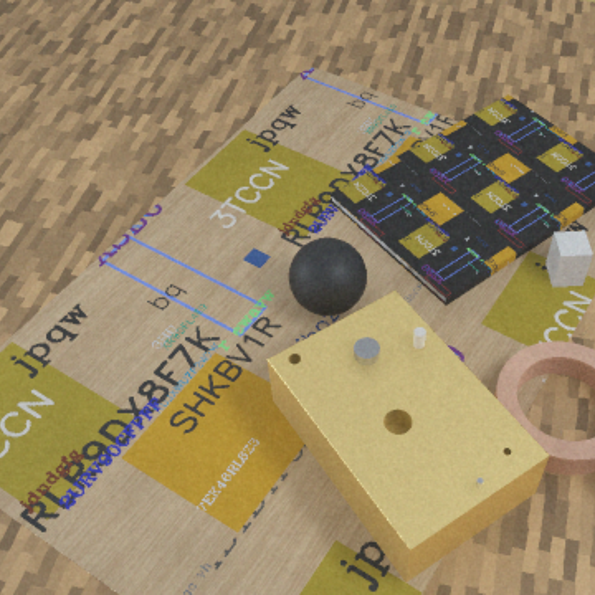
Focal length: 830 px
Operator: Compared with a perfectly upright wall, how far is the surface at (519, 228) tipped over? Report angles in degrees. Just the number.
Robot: 90
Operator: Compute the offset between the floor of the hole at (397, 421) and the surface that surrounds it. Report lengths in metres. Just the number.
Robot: 0.020
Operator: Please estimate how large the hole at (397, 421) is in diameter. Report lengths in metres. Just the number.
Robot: 0.021
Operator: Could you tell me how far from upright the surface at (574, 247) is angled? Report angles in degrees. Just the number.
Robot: 88
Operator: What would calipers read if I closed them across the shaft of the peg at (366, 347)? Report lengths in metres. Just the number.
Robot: 0.019
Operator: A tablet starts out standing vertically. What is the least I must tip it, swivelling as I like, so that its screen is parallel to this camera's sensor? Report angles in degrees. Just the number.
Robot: 51
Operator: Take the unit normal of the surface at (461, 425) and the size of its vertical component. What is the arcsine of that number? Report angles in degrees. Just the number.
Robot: 90
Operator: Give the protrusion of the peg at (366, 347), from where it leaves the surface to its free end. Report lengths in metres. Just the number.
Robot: 0.009
